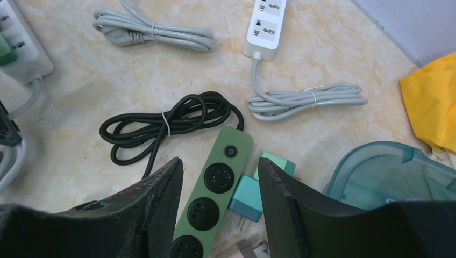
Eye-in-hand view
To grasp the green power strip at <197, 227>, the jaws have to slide left.
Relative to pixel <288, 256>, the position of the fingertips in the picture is higher.
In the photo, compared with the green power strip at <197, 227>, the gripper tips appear higher.
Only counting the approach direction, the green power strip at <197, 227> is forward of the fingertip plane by 0.5 centimetres.
